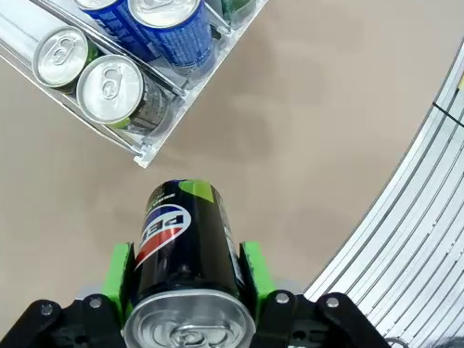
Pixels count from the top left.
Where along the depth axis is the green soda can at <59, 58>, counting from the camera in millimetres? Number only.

245

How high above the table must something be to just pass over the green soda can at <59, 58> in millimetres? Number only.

127

